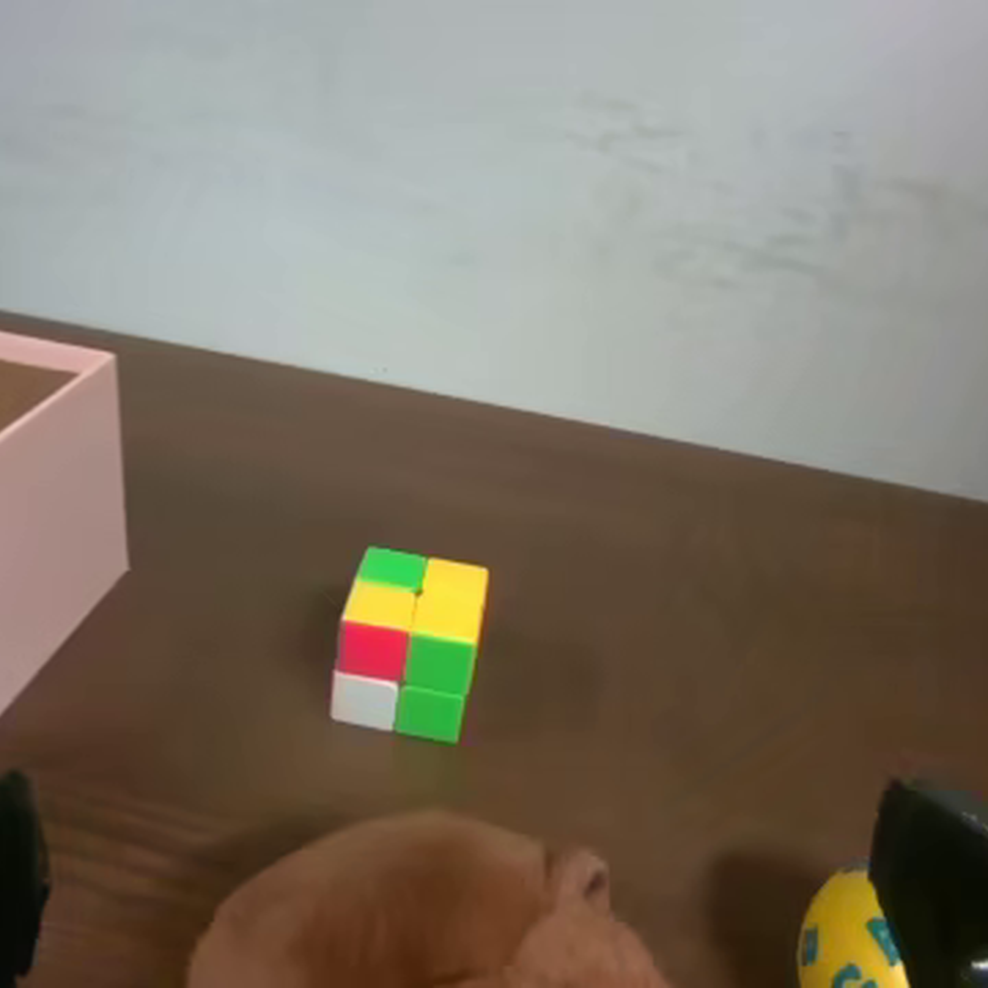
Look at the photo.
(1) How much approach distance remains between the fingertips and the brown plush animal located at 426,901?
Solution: 0.081 metres
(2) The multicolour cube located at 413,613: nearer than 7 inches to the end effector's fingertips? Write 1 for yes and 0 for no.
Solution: 0
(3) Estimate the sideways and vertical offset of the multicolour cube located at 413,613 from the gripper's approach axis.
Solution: left 0.022 metres / down 0.106 metres
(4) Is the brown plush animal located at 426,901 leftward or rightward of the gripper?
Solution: left
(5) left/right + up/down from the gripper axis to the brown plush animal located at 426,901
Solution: left 0.011 metres / down 0.107 metres
